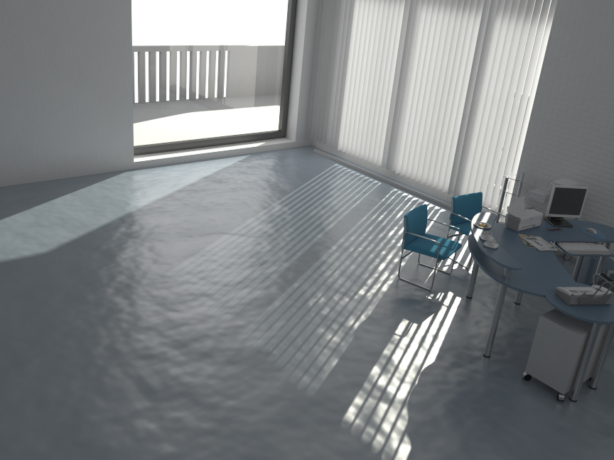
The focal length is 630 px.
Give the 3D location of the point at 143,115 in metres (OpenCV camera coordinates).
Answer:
(-2.41, -1.69, 9.28)

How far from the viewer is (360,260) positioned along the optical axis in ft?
23.0

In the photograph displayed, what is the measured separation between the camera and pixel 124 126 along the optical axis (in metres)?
8.79

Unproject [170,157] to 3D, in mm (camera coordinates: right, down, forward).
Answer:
(-2042, -1093, 9454)

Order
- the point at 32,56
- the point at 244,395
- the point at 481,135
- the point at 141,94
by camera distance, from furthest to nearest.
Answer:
the point at 141,94, the point at 481,135, the point at 32,56, the point at 244,395

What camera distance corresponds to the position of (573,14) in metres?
7.01

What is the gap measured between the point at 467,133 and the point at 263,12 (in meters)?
3.87

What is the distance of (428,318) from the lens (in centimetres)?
595

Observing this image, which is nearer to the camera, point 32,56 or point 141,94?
point 32,56

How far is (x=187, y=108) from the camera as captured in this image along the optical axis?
31.9 ft

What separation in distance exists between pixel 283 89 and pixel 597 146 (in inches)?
212

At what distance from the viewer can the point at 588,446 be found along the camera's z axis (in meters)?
4.50

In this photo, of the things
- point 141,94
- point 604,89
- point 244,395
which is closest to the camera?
point 244,395

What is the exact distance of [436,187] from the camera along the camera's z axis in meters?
8.97

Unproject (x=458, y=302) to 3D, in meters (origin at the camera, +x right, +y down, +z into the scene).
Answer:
(1.51, 0.73, 6.29)

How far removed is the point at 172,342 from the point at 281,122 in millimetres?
6409

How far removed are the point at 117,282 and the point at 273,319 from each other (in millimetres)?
1584

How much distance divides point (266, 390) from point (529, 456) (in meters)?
1.91

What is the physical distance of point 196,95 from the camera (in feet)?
31.9

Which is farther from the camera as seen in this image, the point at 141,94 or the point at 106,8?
the point at 141,94

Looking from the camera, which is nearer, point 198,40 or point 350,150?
point 198,40

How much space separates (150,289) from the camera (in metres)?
5.96

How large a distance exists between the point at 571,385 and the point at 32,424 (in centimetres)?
398
